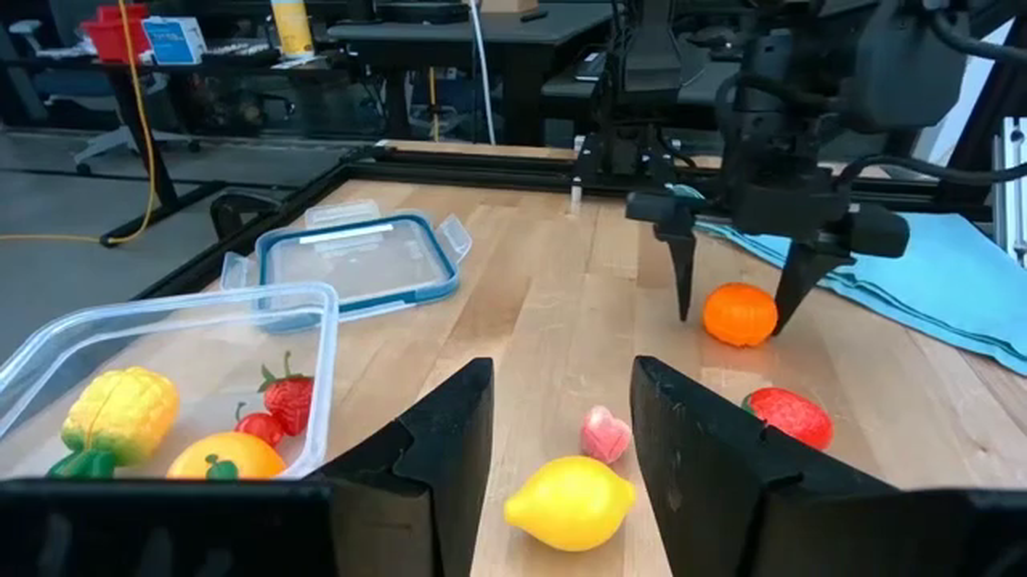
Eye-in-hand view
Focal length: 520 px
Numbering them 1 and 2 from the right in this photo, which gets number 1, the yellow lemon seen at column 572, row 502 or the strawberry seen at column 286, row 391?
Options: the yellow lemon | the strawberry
the yellow lemon

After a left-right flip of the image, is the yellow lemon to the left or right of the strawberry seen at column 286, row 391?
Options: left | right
left

